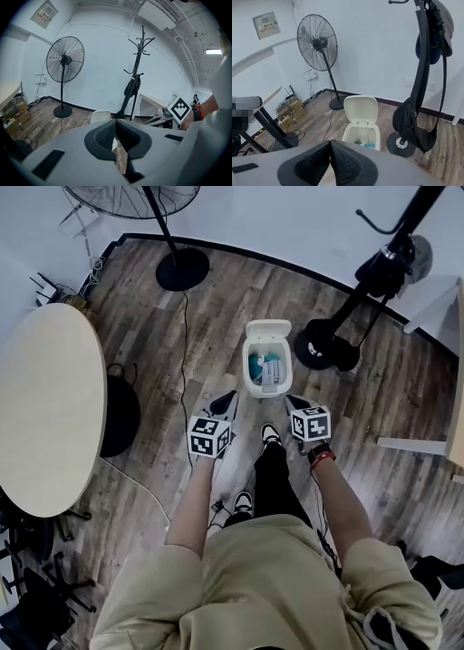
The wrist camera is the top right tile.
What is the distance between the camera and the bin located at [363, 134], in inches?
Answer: 25.5 in
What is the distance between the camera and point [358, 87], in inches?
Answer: 60.2 in
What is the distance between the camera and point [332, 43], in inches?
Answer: 42.3 in
